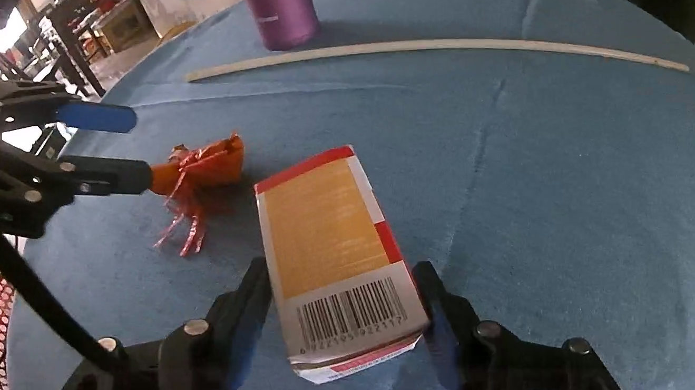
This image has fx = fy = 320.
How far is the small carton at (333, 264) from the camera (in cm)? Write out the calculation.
True size: about 4.4 cm
Edges: (273, 289), (395, 240)
Size in pixels = sqrt((395 - 273)^2 + (289 - 240)^2) = 131 px
Distance from the camera = focal length * true size / size in pixels = 320 * 4.4 / 131 = 10.7 cm
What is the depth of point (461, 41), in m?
0.24
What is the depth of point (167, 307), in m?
0.15
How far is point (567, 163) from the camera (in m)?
0.16
